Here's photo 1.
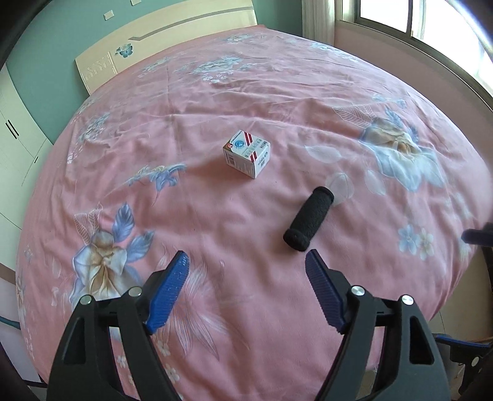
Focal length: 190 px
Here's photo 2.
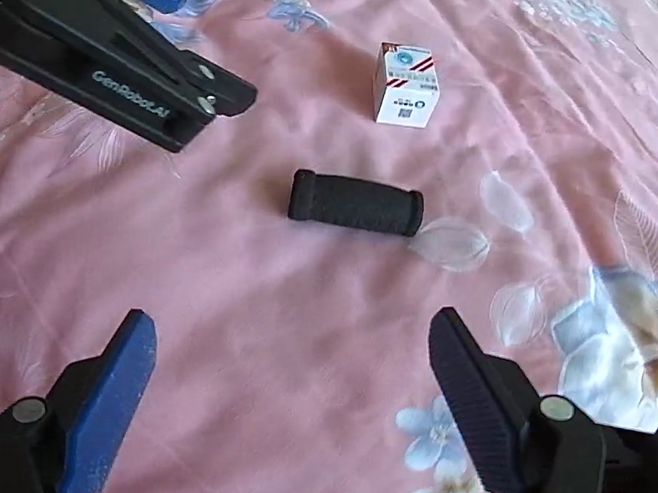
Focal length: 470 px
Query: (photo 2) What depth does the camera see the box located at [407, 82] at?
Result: I'd say 34.6 centimeters.
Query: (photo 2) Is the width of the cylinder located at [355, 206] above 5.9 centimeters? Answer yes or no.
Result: No.
